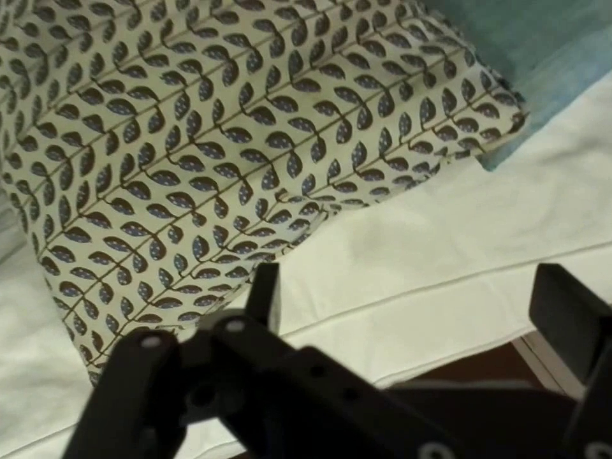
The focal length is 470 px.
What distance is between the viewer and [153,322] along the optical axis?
15.49 inches

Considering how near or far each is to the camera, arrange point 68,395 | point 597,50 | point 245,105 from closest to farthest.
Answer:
point 245,105
point 597,50
point 68,395

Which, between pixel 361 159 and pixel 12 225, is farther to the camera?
pixel 12 225

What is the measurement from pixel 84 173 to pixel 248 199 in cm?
12.4

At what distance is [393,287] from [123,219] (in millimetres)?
278

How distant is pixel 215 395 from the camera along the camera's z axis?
0.381 feet

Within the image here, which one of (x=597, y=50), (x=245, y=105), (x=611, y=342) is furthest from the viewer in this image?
(x=597, y=50)

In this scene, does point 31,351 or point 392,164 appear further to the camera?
point 31,351

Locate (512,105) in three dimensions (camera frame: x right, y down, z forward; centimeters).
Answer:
(16.7, -10.0, 37.4)

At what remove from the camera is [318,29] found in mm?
360

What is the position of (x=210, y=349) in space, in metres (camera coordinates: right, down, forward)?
(-0.023, 0.029, 0.113)

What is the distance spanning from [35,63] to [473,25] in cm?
37.7

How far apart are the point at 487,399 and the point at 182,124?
308 mm

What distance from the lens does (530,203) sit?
1.615ft

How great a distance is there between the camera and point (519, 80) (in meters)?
0.411

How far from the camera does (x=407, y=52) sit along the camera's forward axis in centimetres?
36.1

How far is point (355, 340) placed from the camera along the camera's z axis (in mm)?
506

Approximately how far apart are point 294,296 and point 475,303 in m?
0.197

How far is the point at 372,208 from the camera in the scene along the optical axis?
0.491 metres

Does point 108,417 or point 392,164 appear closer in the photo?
point 108,417

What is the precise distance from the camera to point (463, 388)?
96 millimetres

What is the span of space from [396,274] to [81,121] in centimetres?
32.4

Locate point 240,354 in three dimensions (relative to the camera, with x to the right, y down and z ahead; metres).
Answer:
(-0.015, 0.028, 0.104)
